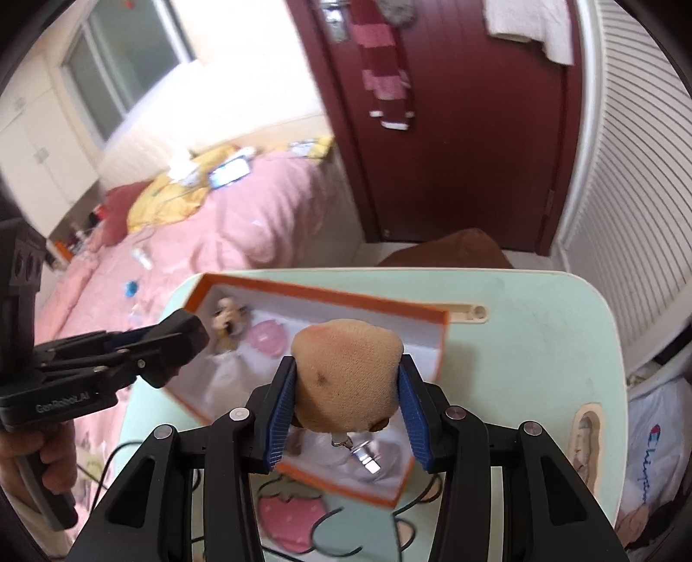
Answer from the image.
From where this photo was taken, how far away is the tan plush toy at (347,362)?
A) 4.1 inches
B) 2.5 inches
A) 4.1 inches
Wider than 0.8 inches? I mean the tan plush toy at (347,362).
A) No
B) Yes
B) Yes
